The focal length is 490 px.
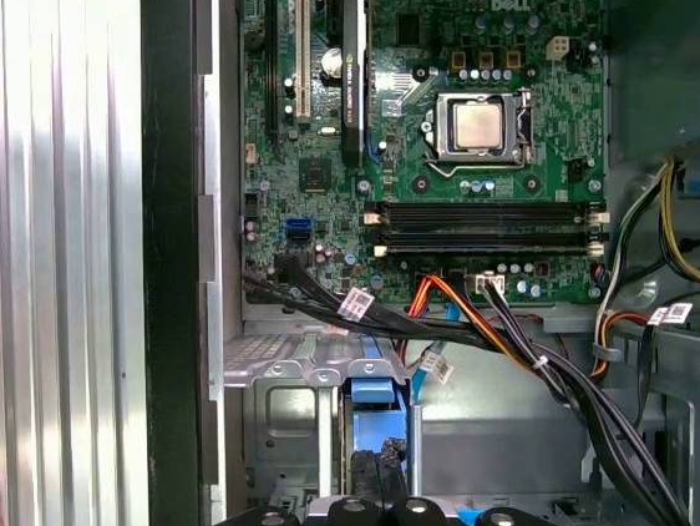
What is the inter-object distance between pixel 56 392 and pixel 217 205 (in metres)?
0.26

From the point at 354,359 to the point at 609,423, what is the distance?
0.502ft

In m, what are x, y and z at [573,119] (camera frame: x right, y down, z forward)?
(0.152, -0.098, 0.337)

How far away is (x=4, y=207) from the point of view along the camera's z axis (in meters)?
0.35

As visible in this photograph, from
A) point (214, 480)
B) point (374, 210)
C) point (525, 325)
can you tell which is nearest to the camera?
point (214, 480)

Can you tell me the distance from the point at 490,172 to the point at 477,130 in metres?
0.03

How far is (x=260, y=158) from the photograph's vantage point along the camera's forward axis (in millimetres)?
332

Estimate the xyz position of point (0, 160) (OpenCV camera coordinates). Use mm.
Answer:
(-249, -73, 348)

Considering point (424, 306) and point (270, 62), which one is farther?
point (270, 62)

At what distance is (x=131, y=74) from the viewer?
35.2 centimetres

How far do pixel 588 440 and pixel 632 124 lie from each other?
0.694 feet

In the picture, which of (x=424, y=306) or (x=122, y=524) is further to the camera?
(x=122, y=524)

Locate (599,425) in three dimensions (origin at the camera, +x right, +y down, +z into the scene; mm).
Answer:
(128, 84, 250)

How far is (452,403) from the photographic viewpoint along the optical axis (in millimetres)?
351

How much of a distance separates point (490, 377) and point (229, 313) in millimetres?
189

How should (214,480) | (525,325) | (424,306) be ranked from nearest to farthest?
(214,480) → (424,306) → (525,325)

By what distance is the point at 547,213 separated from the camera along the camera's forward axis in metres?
0.33

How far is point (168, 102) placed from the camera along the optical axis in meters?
0.17

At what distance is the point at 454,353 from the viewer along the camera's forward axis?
351 mm

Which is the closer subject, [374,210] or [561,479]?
[374,210]

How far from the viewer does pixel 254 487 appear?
34.2cm

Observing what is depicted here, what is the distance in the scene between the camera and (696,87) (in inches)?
10.24

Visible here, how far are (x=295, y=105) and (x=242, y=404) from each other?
208mm
